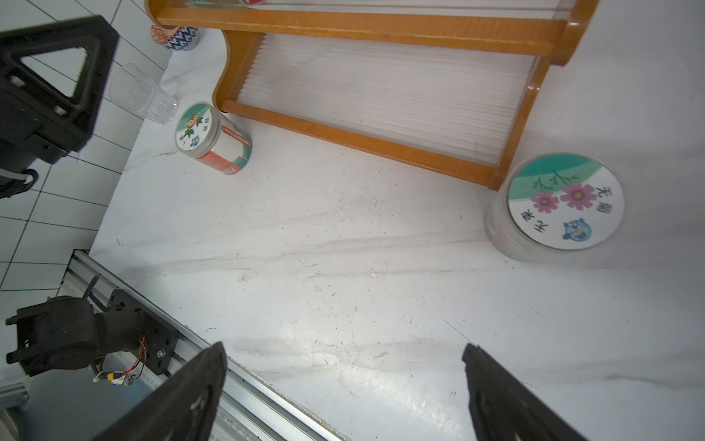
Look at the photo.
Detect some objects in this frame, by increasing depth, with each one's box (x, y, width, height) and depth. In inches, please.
1. wooden shelf rack: [145, 0, 453, 189]; 6.3 in
2. round lidded jar: [485, 153, 140, 109]; 7.9 in
3. round lidded jar: [175, 102, 77, 73]; 14.8 in

